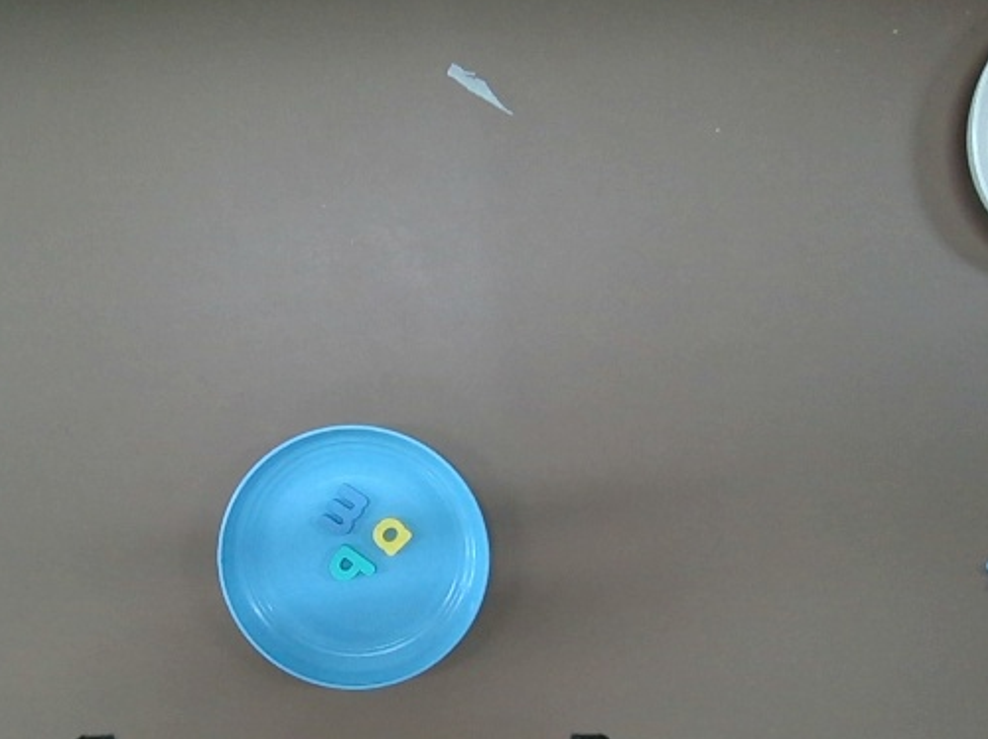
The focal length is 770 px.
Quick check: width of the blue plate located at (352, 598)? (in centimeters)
19.6 cm.
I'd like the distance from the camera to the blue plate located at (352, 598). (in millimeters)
577 mm.
